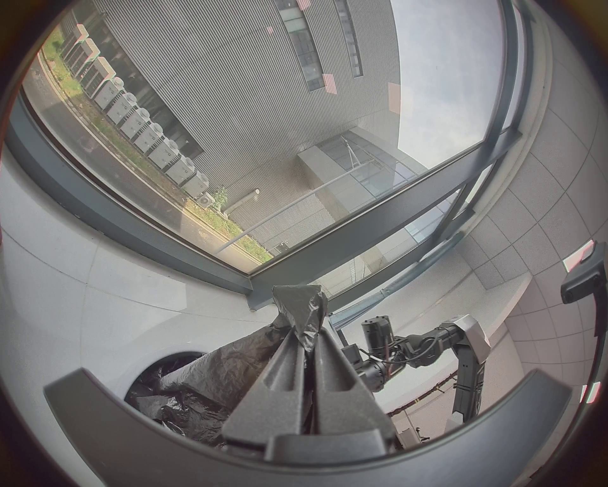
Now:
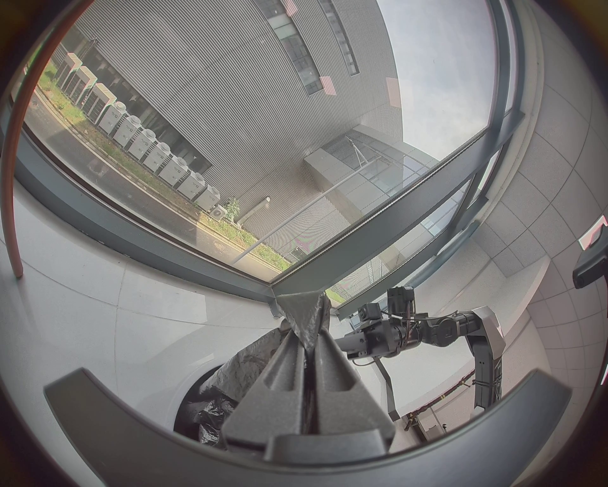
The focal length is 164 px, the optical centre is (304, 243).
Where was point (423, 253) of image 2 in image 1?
[406, 258]
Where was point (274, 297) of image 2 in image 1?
[252, 289]
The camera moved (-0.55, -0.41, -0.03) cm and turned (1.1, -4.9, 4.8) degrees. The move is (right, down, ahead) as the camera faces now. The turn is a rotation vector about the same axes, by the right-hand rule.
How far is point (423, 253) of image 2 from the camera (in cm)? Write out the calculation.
Same point in image 1: (406, 258)
Lens distortion: too large to triangulate
Depth by eye ≈ 188.2 cm
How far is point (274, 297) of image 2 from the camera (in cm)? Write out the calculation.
Same point in image 1: (252, 289)
Lens distortion: small
Without the rotation = (252, 289) rotated by (-1.1, 4.9, -4.8) degrees = (271, 295)
Shift in x = 271 - 274 = -3 px, too small to triangulate
Depth by eye ≈ 83.1 cm
